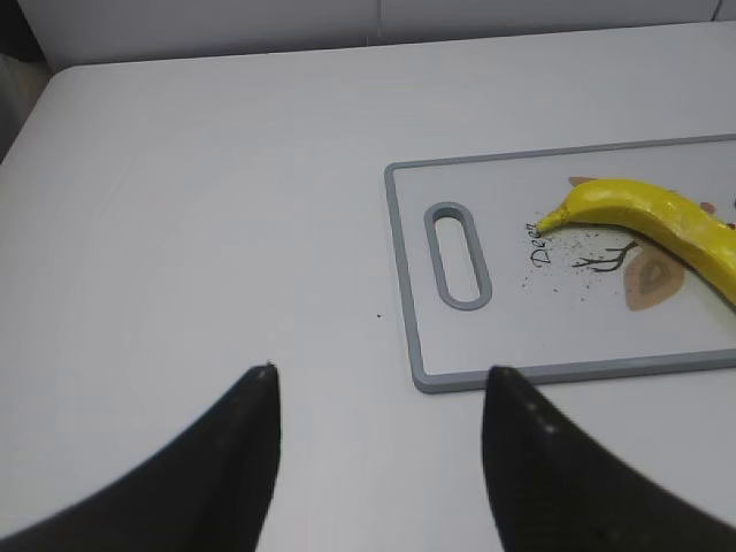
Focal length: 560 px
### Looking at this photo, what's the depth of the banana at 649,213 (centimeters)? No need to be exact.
43

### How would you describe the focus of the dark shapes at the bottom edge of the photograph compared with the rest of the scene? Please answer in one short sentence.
The dark shapes at the bottom edge are blurred, whereas the rest of the scene is fairly sharp.

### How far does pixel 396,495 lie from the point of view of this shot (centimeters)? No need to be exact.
33

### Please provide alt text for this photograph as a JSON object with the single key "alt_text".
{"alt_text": "A yellow banana resting on a white cutting board with a grey border, on a plain white surface, with two dark gripper fingers in the foreground."}

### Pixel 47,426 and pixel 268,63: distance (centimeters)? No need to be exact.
44

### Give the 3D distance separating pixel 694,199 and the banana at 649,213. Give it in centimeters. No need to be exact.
8

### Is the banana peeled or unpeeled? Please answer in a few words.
It is unpeeled.

